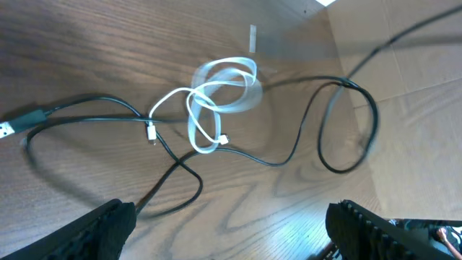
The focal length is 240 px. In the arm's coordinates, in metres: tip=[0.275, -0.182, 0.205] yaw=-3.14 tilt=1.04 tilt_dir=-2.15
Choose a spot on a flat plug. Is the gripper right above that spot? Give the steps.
Flat plug: pixel (7, 130)
Where the gripper would land: (88, 212)
Gap right in the image ≈ -0.081 m
Gap up in the image ≈ 0.069 m
Image right, in the arm's axes = (cos(yaw), sin(yaw)) = (cos(-3.14), sin(-3.14)) = (-1.000, -0.002)
Image up, in the arm's axes = (-sin(yaw), cos(yaw)) = (0.002, -1.000)
Move = gap right × image right + gap up × image up = -0.081 × (-1.000, -0.002) + 0.069 × (0.002, -1.000) = (0.081, -0.069) m
Goal = tip + move = (0.275, -0.182) + (0.081, -0.069) = (0.356, -0.251) m
Length of the move = √(0.081² + (-0.069)²) = 0.106 m
Lined up (within 0.02 m)? 0.106 ≥ 0.02, so no
